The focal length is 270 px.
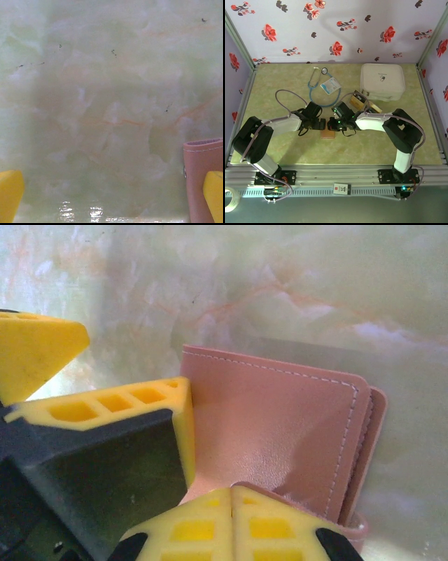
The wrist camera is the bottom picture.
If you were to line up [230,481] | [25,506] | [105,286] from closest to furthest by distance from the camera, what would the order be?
1. [25,506]
2. [230,481]
3. [105,286]

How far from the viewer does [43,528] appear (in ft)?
0.202

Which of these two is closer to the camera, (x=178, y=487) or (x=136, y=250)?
(x=178, y=487)

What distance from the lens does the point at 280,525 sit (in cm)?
7.0

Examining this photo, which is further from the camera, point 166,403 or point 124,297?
point 124,297

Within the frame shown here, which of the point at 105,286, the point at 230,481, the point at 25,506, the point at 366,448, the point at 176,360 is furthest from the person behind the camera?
the point at 105,286

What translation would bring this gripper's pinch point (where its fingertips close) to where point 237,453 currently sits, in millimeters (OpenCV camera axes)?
(3, -14, 10)

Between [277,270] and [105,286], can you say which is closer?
[277,270]

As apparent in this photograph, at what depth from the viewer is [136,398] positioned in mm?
83

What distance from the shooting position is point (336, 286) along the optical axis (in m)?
0.087

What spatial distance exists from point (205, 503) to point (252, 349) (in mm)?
60

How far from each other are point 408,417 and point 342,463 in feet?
0.078

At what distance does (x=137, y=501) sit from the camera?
0.249 ft

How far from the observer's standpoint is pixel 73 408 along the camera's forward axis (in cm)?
7.3

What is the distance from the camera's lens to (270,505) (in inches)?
2.98

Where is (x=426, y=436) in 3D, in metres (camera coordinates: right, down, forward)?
(0.058, 0.013, 0.078)

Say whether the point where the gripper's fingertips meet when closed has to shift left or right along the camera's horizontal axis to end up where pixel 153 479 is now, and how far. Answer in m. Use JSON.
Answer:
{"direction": "left", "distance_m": 0.023}

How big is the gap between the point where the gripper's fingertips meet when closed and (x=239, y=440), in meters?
0.021

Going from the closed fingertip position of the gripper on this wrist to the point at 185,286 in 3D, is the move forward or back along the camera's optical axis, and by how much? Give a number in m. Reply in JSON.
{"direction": "forward", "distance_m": 0.032}

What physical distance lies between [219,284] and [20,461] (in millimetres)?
93

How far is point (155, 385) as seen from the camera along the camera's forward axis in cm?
9.6

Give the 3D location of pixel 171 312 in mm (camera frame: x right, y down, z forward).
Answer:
(-26, -39, 132)

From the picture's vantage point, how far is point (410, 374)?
0.078 meters

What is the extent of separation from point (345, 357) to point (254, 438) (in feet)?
0.136

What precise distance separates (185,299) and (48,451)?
92mm

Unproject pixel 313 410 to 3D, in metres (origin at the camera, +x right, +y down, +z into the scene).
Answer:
(0.027, 0.005, 0.085)

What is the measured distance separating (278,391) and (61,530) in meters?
0.072
